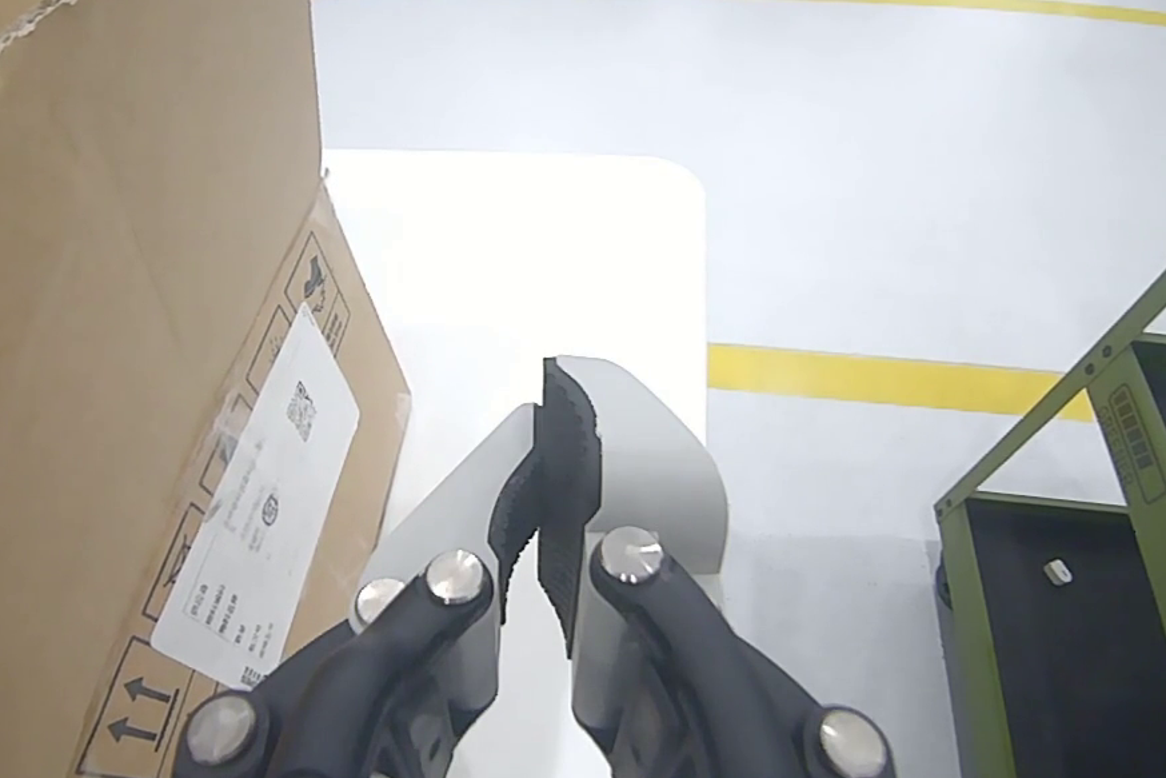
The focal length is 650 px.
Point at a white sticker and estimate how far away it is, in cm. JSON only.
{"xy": [238, 586], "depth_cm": 21.6}
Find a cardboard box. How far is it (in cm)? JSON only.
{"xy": [19, 302], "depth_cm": 9.9}
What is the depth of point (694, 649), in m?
0.08
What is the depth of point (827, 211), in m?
1.34
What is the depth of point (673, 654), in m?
0.08
